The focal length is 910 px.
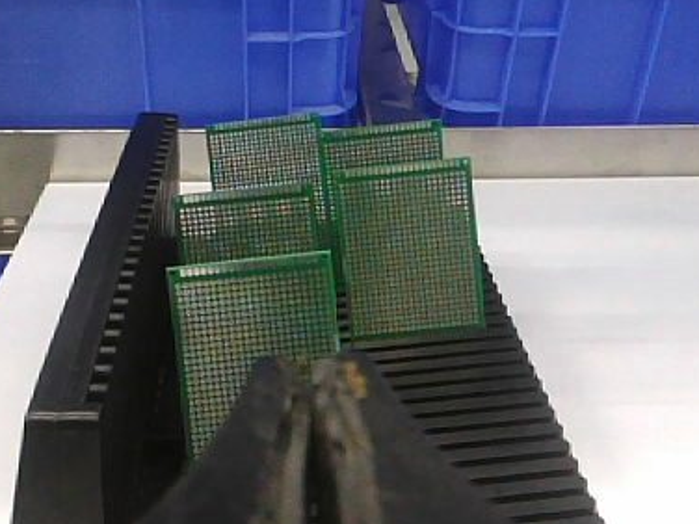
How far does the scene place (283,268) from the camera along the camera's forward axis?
0.33 m

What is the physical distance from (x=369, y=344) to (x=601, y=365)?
0.397 feet

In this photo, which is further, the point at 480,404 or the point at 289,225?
the point at 289,225

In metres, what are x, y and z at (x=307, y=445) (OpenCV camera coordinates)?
(-0.005, 0.022, 0.113)

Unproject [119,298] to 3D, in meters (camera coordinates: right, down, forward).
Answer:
(-0.079, 0.012, 0.310)

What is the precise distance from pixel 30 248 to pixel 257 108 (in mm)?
174

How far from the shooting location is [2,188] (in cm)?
60.1

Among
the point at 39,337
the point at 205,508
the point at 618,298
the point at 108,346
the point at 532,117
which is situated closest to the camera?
the point at 205,508

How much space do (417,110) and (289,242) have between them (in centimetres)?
27.4

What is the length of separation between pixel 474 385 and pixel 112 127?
33.7cm

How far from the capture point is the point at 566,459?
0.33 metres

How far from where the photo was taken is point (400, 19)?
76.3 centimetres

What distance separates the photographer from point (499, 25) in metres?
0.58

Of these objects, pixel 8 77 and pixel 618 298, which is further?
pixel 8 77

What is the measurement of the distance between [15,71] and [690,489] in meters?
0.45

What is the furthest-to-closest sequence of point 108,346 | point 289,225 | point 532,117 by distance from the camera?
1. point 532,117
2. point 289,225
3. point 108,346

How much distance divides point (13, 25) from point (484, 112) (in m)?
0.31

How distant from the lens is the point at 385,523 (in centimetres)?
7.9

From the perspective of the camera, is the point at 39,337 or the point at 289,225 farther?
the point at 39,337

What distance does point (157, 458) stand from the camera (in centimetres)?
33.7

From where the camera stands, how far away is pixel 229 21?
55.7 cm

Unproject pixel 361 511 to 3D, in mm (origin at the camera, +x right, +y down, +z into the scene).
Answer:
(1, 23, 87)

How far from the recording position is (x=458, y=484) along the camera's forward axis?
88mm
